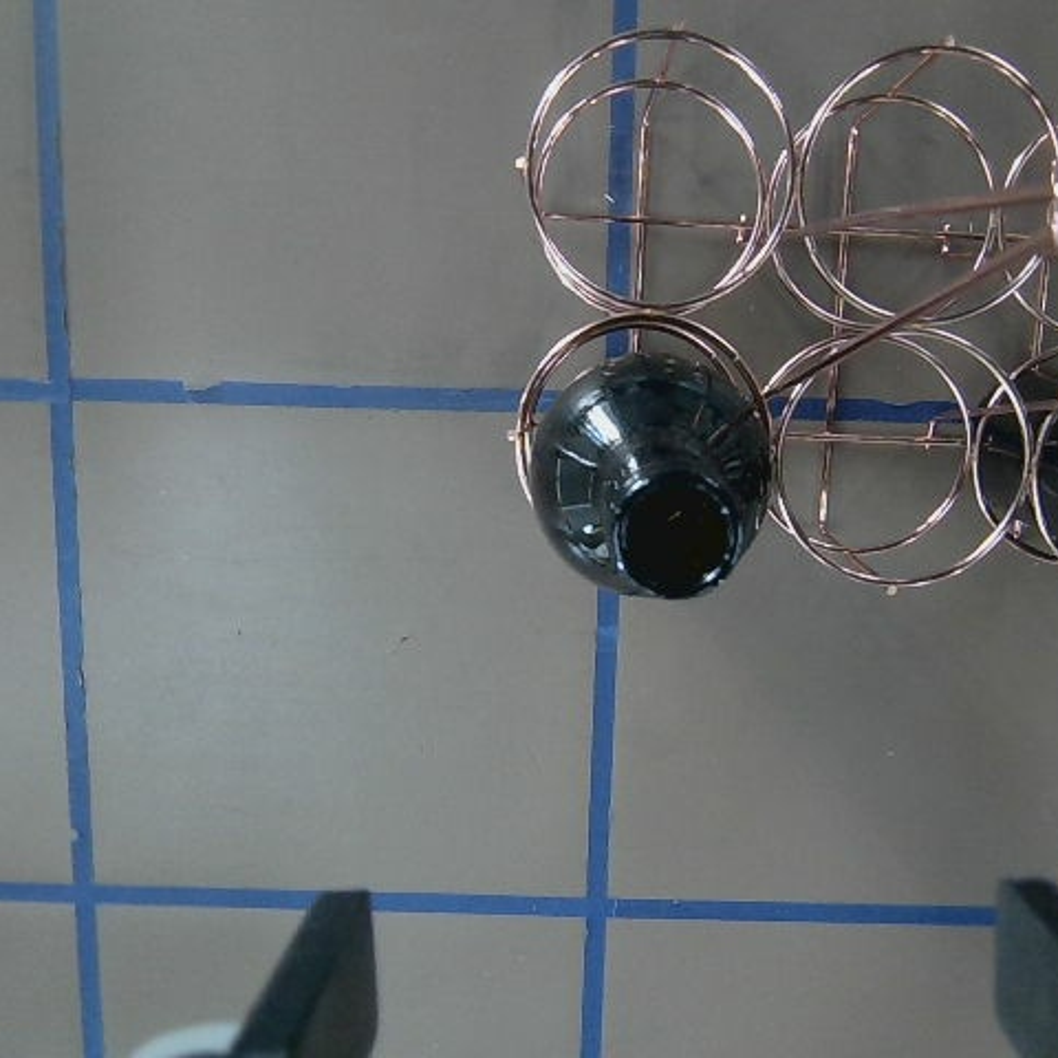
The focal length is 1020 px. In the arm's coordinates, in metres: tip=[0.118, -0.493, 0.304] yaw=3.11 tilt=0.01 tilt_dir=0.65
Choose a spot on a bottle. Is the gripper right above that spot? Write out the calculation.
Bottle: pixel (620, 508)
Spot straight below the gripper: (635, 592)
Error right in the image ≈ -0.009 m
Error up in the image ≈ 0.059 m
Image right, in the arm's axes = (cos(yaw), sin(yaw)) = (cos(3.11), sin(3.11)) = (-1.000, 0.032)
Image up, in the arm's axes = (-sin(yaw), cos(yaw)) = (-0.032, -1.000)
Move = error right · image right + error up · image up = -0.009 · (-1.000, 0.032) + 0.059 · (-0.032, -1.000) = (0.007, -0.059) m
New position = tip + move = (0.118, -0.493) + (0.007, -0.059) = (0.125, -0.552) m
Distance to move = √(0.007² + (-0.059)²) = 0.059 m
Lined up (within 0.02 m)? 0.059 ≥ 0.02, so no
